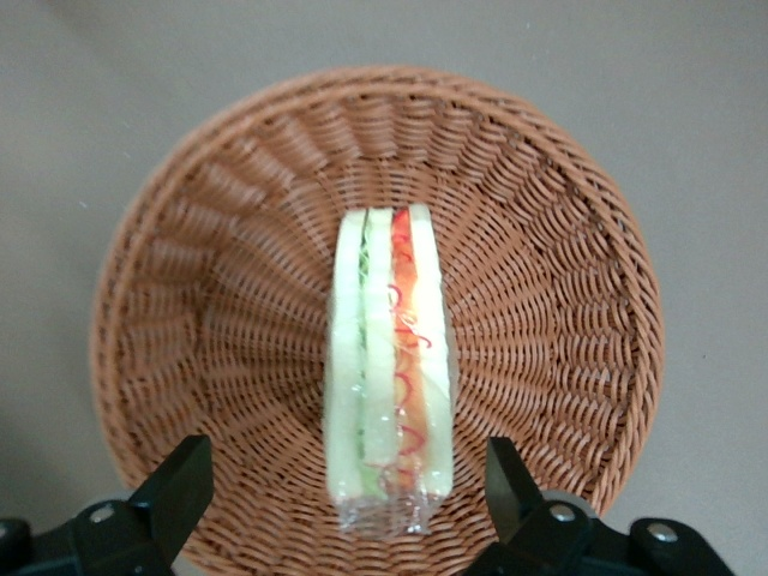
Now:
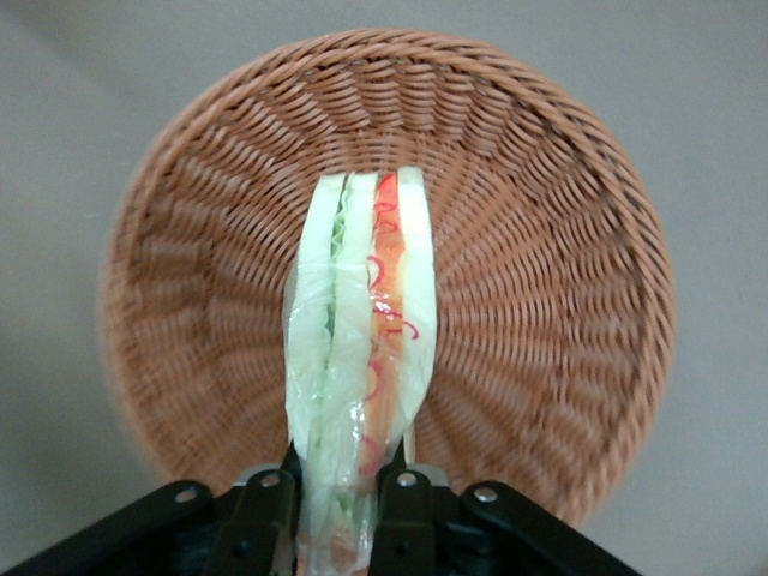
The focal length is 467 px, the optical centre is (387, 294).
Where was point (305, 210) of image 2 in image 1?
[321, 232]
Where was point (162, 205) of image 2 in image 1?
[178, 208]
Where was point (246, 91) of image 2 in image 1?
[286, 108]
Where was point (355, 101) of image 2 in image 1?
[387, 132]
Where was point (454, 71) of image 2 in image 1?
[491, 121]
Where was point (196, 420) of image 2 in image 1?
[180, 432]
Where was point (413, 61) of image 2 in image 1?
[454, 106]
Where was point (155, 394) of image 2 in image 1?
[142, 401]
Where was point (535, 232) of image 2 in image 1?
[538, 279]
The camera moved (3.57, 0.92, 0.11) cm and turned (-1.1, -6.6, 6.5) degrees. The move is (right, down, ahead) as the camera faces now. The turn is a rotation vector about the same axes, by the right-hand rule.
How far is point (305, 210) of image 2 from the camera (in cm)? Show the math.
In image 1: (321, 232)
Lens distortion: small
With the camera's turn undone = (321, 232) rotated by (1.1, 6.6, -6.5) degrees = (368, 228)
Shift in x = 368 - 305 = 63 px
Pixels from centre = 368 - 387 = -19 px
Depth = (focal length * move right - pixels from centre * move ahead) / shift = (467 * 3.57 - (-19) * 0.11) / 63 = (1667.19 - (-2.09)) / 63 = 1669.28 / 63 = 26.5 cm
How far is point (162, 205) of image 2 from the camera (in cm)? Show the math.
In image 1: (178, 208)
Lens distortion: small
With the camera's turn undone = (178, 208) rotated by (1.1, 6.6, -6.5) degrees = (231, 223)
Shift in x = 231 - 162 = 69 px
Pixels from centre = 231 - 387 = -156 px
Depth = (focal length * move right - pixels from centre * move ahead) / shift = (467 * 3.57 - (-156) * 0.11) / 69 = (1667.19 - (-17.16)) / 69 = 1684.35 / 69 = 24.4 cm
